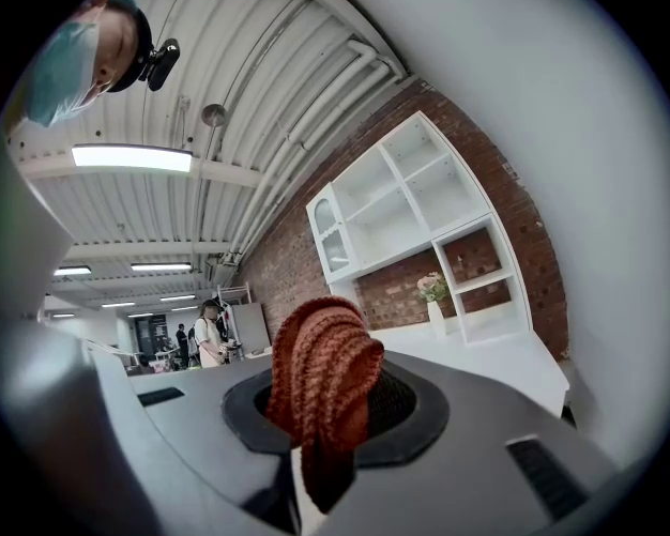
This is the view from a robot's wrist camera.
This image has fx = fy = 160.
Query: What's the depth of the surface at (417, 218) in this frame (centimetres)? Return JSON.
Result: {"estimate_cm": 69.1}
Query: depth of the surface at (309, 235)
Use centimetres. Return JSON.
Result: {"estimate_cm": 174.4}
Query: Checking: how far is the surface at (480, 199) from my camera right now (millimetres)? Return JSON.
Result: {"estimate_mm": 504}
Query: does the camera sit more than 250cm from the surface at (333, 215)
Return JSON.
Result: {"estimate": false}
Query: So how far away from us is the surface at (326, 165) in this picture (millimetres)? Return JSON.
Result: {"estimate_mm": 1520}
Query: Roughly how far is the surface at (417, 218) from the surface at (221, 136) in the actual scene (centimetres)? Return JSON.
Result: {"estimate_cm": 198.7}
